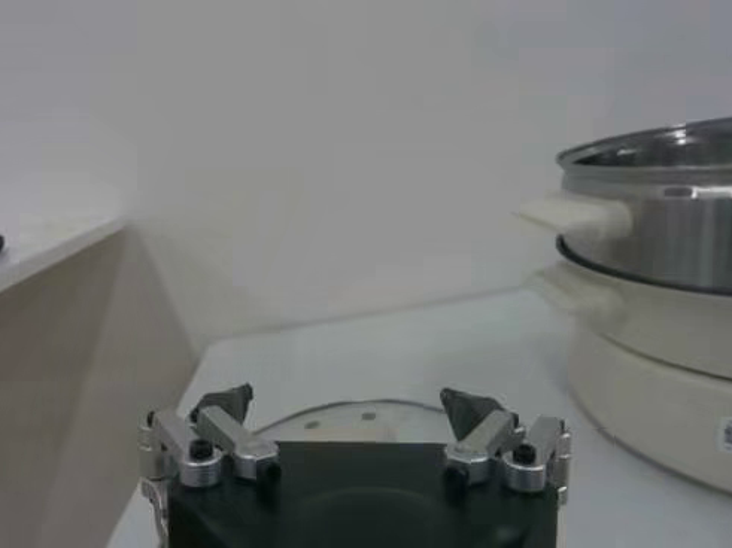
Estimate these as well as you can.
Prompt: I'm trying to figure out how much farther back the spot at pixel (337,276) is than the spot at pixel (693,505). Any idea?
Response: Around 358 millimeters.

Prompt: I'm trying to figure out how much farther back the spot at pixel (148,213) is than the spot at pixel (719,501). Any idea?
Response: Around 311 millimeters.

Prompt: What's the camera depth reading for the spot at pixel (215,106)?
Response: Around 603 millimeters.

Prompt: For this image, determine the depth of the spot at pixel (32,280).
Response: Around 664 millimeters.

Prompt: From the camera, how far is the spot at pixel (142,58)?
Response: Around 579 millimeters.

